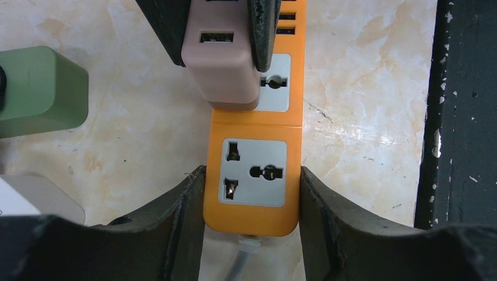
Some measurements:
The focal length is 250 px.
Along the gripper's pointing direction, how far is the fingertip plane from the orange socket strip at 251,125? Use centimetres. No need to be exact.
Looking down the gripper's axis, the fingertips are behind the orange socket strip at 251,125 by 1 cm.
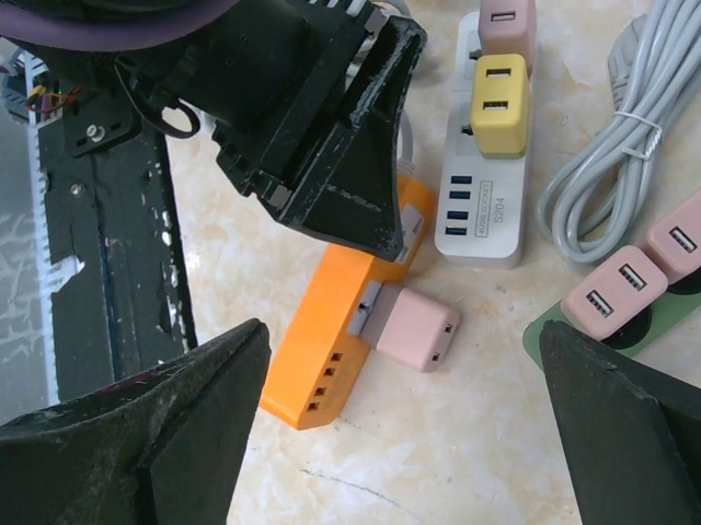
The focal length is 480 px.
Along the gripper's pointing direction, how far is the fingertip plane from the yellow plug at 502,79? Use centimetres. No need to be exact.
Looking down the gripper's axis, the fingertips are behind the yellow plug at 502,79 by 14 cm.
